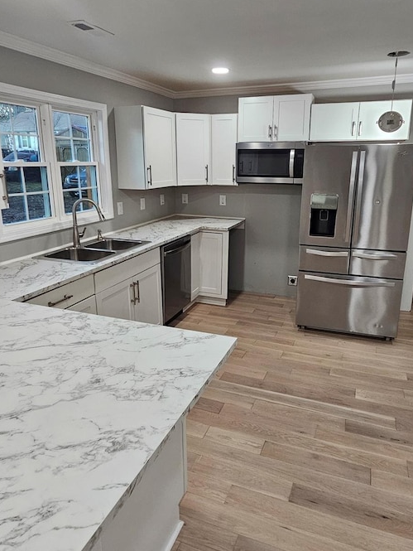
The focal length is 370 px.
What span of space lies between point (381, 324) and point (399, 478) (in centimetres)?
161

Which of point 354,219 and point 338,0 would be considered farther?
point 354,219

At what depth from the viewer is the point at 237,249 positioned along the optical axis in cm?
455

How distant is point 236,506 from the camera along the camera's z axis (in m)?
1.82

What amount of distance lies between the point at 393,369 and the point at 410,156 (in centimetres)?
171

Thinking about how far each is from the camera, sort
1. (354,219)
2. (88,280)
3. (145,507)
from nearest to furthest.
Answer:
1. (145,507)
2. (88,280)
3. (354,219)

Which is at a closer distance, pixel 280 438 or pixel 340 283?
pixel 280 438

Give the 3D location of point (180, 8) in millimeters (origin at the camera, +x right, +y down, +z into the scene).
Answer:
(-135, -1416, 1875)

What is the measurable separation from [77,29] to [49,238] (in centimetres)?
144

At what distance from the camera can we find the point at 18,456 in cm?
88

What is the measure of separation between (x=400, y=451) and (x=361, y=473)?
12.8 inches

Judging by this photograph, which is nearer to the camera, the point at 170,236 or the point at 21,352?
the point at 21,352

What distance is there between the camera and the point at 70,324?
1.57 meters

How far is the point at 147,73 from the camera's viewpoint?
10.8 feet

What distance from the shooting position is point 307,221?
331 cm

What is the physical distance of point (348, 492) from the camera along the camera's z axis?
1.88 meters

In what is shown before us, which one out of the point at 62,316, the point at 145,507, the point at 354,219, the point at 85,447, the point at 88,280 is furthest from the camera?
the point at 354,219

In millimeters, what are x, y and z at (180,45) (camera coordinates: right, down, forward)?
(-184, -1609, 2491)

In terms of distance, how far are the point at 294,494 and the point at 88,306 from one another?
1.61m

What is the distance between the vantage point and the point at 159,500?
1412 millimetres

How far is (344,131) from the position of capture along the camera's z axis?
341 cm

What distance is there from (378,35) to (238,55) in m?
0.98

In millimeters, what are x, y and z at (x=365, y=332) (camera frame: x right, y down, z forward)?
(1473, 521, 3382)
